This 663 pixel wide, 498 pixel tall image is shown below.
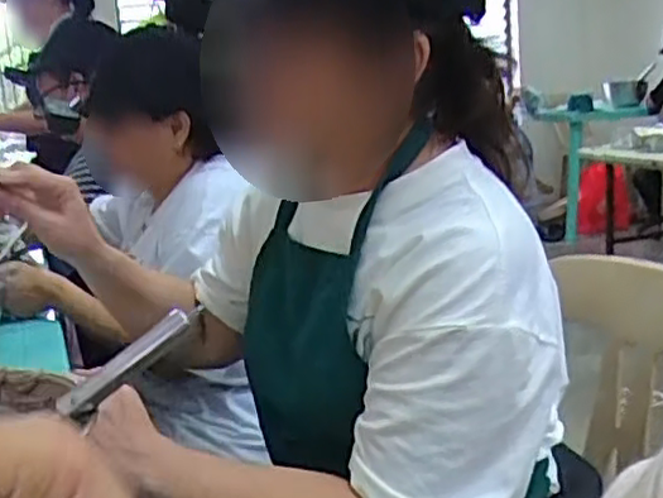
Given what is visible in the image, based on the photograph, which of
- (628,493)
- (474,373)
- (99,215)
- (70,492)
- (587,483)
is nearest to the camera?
(70,492)

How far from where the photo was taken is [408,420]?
2.173ft

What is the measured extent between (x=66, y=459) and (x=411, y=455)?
497mm

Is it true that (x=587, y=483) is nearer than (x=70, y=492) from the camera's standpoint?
No

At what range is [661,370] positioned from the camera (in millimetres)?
1047

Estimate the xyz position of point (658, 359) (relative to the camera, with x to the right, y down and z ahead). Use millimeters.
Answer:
(412, 139, 1046)

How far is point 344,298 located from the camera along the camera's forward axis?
720 mm

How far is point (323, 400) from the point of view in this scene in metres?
0.749

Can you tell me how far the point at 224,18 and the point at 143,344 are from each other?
349mm

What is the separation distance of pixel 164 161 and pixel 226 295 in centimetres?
38.2

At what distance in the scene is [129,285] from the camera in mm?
893

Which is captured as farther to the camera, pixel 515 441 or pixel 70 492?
pixel 515 441

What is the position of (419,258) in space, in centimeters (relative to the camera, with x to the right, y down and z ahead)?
(7.2, 0.8, 66.8)

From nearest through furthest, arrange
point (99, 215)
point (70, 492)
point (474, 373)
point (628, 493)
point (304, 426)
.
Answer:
1. point (70, 492)
2. point (628, 493)
3. point (474, 373)
4. point (304, 426)
5. point (99, 215)

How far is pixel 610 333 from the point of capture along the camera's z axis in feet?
3.429

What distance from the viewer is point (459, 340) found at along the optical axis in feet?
2.145

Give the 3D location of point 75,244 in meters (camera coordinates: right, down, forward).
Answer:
(-0.269, -0.005, 0.838)

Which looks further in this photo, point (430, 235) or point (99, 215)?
point (99, 215)

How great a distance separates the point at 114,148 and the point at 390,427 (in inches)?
29.24

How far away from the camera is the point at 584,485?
0.986 m

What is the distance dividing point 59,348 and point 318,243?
1.636ft

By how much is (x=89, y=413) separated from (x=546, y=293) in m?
0.407

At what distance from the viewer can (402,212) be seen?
716 mm
